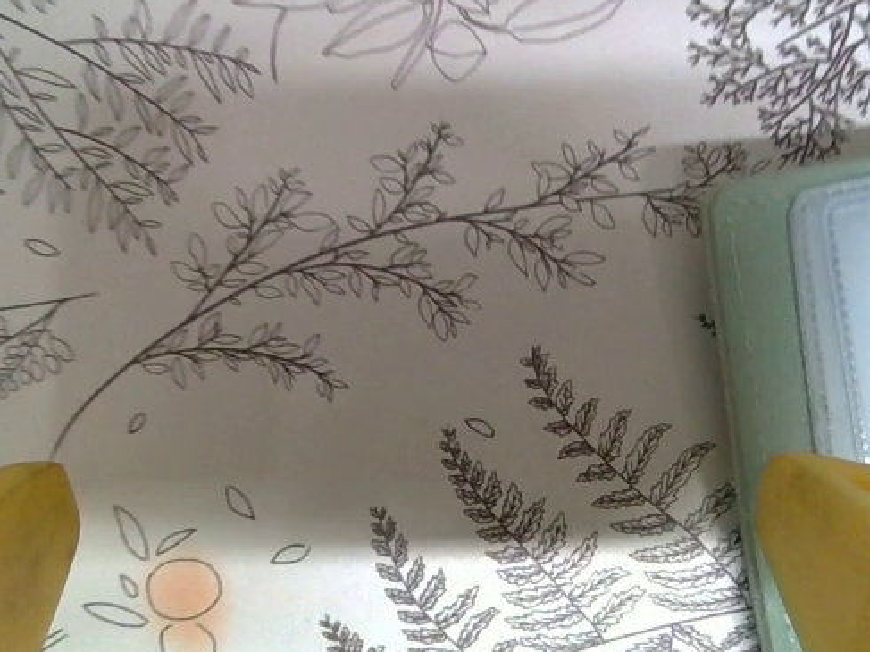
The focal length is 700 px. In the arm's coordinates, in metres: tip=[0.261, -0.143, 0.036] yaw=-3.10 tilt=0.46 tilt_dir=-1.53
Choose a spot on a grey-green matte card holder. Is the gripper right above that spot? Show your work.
Grey-green matte card holder: at (840, 259)
Going straight down, the gripper lands at: (416, 440)
Offset right in the picture ≈ 0.070 m
Offset up in the picture ≈ 0.029 m
Picture right, in the arm's axes = (cos(yaw), sin(yaw)) = (cos(-3.10), sin(-3.10)) = (-0.999, -0.042)
Picture up, in the arm's axes = (-sin(yaw), cos(yaw)) = (0.042, -0.999)
Move = offset right × picture right + offset up × picture up = 0.070 × (-0.999, -0.042) + 0.029 × (0.042, -0.999) = (-0.069, -0.032) m
Target = tip + move = (0.261, -0.143) + (-0.069, -0.032) = (0.192, -0.175) m
Length of the move = √((-0.069)² + (-0.032)²) = 0.076 m
Lined up (within 0.02 m)? 0.076 ≥ 0.02, so no
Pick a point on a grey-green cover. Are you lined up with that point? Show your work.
Grey-green cover: at (749, 211)
Going straight down, the gripper lands at: (416, 440)
Offset right in the picture ≈ 0.055 m
Offset up in the picture ≈ 0.037 m
Picture right, in the arm's axes = (cos(yaw), sin(yaw)) = (cos(-3.10), sin(-3.10)) = (-0.999, -0.042)
Picture up, in the arm's axes = (-sin(yaw), cos(yaw)) = (0.042, -0.999)
Move = offset right × picture right + offset up × picture up = 0.055 × (-0.999, -0.042) + 0.037 × (0.042, -0.999) = (-0.053, -0.039) m
Target = tip + move = (0.261, -0.143) + (-0.053, -0.039) = (0.208, -0.182) m
Length of the move = √((-0.053)² + (-0.039)²) = 0.066 m
Lined up (within 0.02 m)? 0.066 ≥ 0.02, so no
